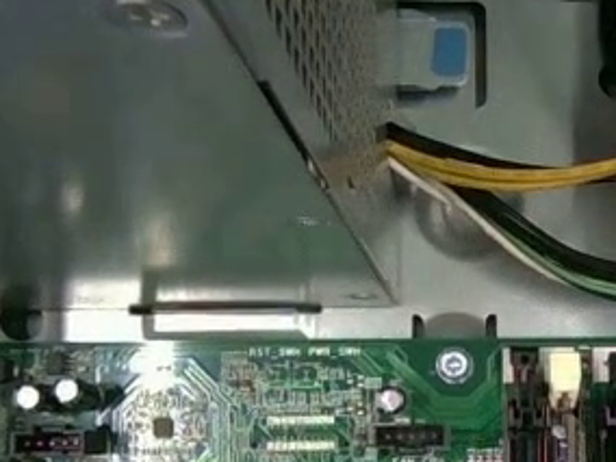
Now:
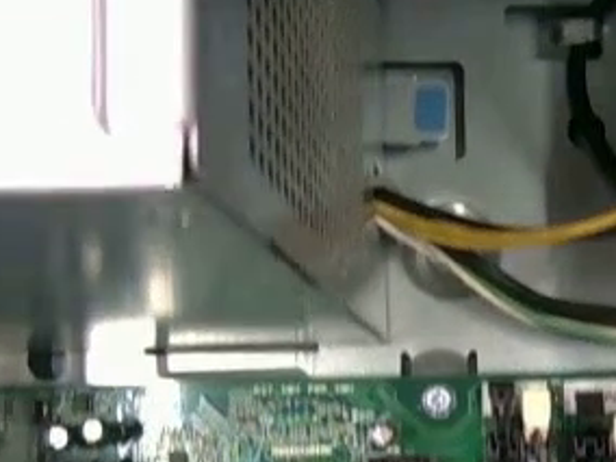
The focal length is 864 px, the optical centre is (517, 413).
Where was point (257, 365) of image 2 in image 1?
[252, 326]
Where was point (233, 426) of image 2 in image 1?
[224, 391]
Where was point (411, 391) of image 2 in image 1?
[423, 354]
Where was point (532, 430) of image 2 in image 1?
[559, 395]
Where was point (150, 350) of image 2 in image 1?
[135, 308]
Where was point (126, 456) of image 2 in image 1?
[105, 422]
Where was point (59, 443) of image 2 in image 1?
[29, 403]
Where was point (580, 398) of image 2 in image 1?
[614, 359]
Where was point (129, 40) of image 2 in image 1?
out of view
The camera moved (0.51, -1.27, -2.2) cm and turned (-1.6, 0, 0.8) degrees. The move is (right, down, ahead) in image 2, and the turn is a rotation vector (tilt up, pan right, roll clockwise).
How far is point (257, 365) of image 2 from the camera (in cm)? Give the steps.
In image 1: (252, 326)
Lens distortion: small
Without the rotation = (252, 326) rotated by (1.6, 0, -0.8) degrees = (250, 305)
Shift in y = 305 - 365 = -60 px
Pixels from centre = 305 - 413 = -108 px
Depth = (focal length · move down - pixels from centre · move ahead) / shift = (864 · (-1.27) - (-108) · (-2.2)) / (-60) = (-1097.28 - 237.6) / (-60) = -1334.88 / (-60) = 22.2 cm
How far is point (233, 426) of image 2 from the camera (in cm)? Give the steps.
In image 1: (224, 391)
Lens distortion: small
Without the rotation = (224, 391) rotated by (1.6, 0, -0.8) degrees = (223, 371)
Shift in y = 371 - 426 = -55 px
Pixels from centre = 371 - 413 = -42 px
Depth = (focal length · move down - pixels from centre · move ahead) / shift = (864 · (-1.27) - (-42) · (-2.2)) / (-55) = (-1097.28 - 92.4) / (-55) = -1189.68 / (-55) = 21.6 cm
